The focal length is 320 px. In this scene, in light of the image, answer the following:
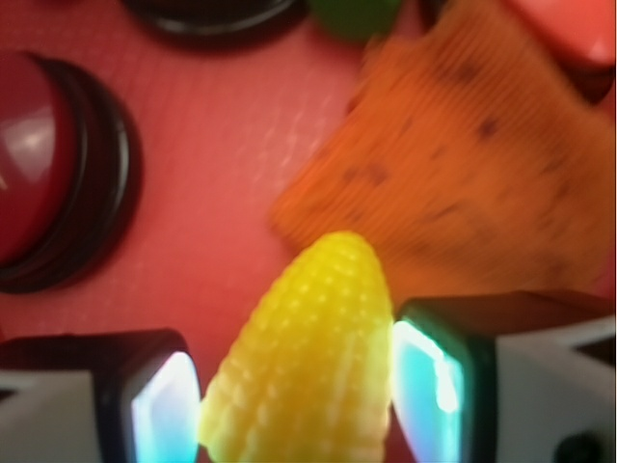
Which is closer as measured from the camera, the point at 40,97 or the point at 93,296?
the point at 40,97

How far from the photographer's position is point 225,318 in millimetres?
109

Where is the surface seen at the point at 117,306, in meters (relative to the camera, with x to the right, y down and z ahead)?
(-0.063, 0.025, 0.111)

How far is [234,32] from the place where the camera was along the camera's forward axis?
104 millimetres

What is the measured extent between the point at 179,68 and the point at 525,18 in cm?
11.3

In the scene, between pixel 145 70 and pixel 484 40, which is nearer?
pixel 484 40

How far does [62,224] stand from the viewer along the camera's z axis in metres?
0.088

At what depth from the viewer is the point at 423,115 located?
79mm

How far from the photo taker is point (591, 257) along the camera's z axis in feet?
0.299

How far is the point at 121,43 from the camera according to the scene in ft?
0.382

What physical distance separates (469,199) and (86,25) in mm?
155

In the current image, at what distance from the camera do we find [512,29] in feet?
0.233

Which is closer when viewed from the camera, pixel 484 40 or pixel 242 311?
pixel 484 40

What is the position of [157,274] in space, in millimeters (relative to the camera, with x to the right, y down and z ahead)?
(-48, 13, 111)

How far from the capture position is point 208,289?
110mm

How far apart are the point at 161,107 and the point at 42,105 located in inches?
1.57

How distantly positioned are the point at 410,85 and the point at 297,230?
47 millimetres

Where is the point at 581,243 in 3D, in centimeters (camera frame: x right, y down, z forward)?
(8.8, 0.2, 8.9)

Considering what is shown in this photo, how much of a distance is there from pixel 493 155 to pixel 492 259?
0.029 m

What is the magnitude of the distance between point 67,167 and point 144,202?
0.030 m

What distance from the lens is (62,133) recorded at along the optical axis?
0.084 meters
